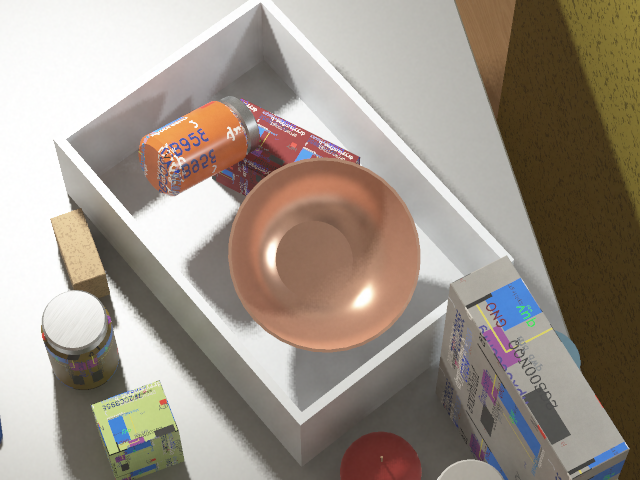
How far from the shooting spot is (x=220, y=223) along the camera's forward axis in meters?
2.147

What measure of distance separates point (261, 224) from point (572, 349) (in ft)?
1.073

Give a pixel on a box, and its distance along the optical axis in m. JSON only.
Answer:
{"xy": [138, 432], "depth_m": 1.963}

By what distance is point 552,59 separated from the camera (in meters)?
2.595

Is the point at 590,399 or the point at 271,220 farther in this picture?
the point at 271,220

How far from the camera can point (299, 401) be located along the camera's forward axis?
2.067 m

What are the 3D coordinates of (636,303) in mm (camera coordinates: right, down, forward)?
(369, 74, 2476)

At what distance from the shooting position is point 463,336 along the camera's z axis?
186.8 centimetres

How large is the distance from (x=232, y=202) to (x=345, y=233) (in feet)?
0.465

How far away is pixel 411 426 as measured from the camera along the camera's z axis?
81.09 inches

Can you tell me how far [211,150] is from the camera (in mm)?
2027

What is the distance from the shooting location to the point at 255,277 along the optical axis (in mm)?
2045

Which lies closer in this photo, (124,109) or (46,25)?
(124,109)

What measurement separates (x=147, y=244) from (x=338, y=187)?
19.6 centimetres

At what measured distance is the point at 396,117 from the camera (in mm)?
2199

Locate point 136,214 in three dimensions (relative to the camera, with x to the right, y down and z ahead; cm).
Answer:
(-18.6, -2.6, 215.1)

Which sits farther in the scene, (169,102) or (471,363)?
(169,102)

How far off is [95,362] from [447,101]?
1.551 feet
